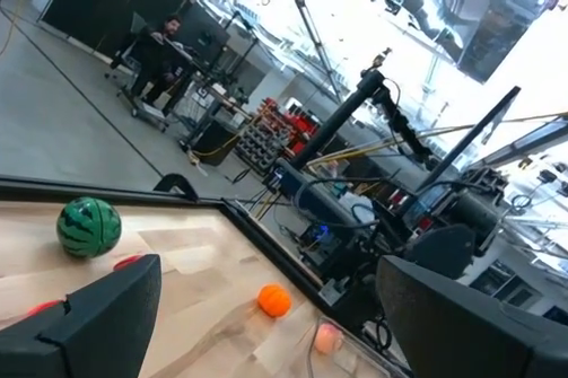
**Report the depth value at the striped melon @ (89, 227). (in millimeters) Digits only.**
342

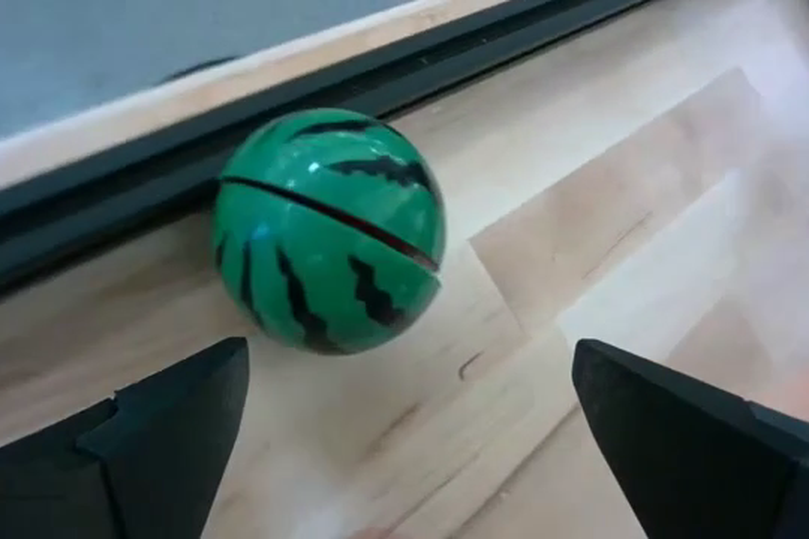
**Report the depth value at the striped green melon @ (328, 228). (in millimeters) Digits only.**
105

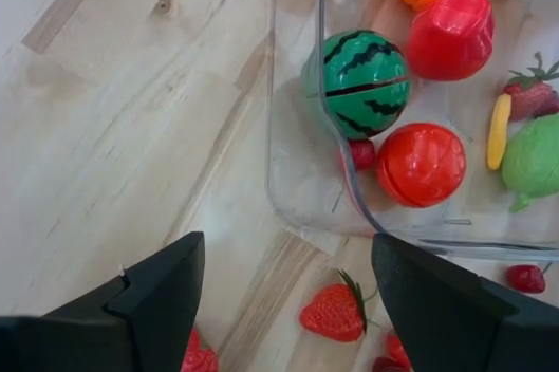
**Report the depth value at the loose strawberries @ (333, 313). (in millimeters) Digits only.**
195

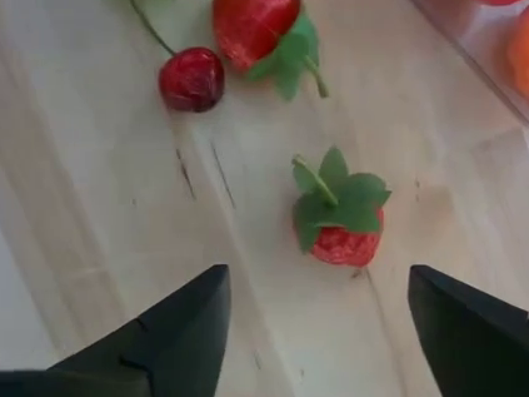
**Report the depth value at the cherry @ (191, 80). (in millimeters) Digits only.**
130

